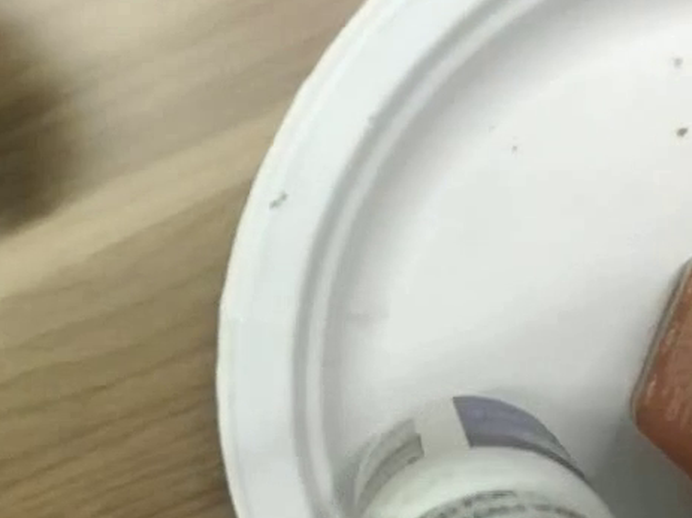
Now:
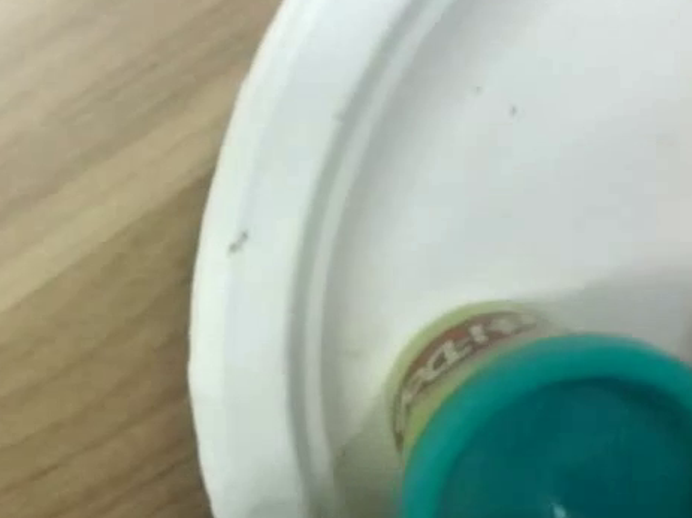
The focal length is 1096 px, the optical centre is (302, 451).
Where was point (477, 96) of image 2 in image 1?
[485, 136]
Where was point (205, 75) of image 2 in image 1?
[279, 92]
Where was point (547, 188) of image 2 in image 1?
[533, 219]
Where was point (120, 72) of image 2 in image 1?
[216, 80]
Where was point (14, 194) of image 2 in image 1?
[119, 161]
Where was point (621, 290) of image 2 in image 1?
[585, 312]
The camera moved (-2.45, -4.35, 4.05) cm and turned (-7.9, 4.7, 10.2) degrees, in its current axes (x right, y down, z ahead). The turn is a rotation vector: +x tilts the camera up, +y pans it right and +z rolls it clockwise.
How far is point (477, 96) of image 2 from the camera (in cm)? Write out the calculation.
Match in image 1: (485, 136)
Lens distortion: small
With the camera's turn undone = (485, 136) rotated by (7.9, -4.7, -10.2) degrees = (326, -53)
Shift in x = 326 − 477 = -151 px
Pixels from centre = 326 − 302 = 24 px
Depth = (focal length × move right − pixels from centre × move ahead) / shift = (1096 × (-2.45) − 24 × 4.05) / (-151) = (-2685.2 − 97.2) / (-151) = -2782.4 / (-151) = 18.4 cm
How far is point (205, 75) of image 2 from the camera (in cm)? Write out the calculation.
Match in image 1: (279, 92)
Lens distortion: small
With the camera's turn undone = (279, 92) rotated by (7.9, -4.7, -10.2) degrees = (104, -68)
Shift in y = -68 − 75 = -143 px
Pixels from centre = -68 − 451 = -519 px
Depth = (focal length × move down − pixels from centre × move ahead) / shift = (1096 × (-4.35) − (-519) × 4.05) / (-143) = (-4767.6 − (-2101.95)) / (-143) = -2665.65 / (-143) = 18.6 cm
